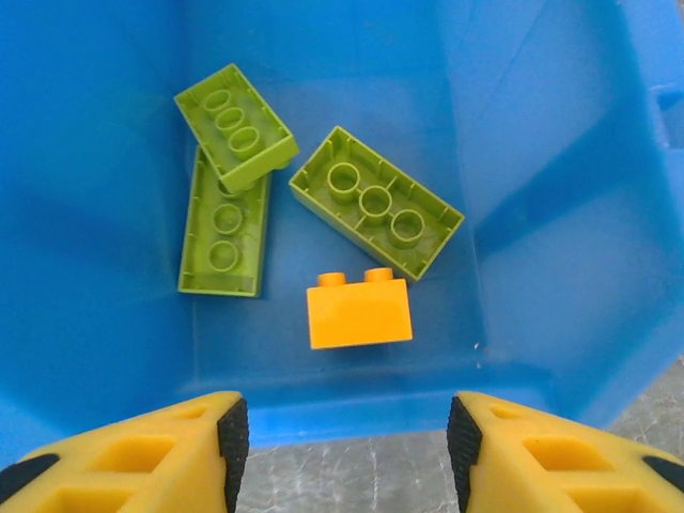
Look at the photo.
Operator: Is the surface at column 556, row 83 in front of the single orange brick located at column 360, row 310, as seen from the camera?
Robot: yes
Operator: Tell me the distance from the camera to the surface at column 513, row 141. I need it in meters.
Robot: 0.141 m
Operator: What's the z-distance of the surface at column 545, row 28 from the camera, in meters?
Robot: 0.115 m
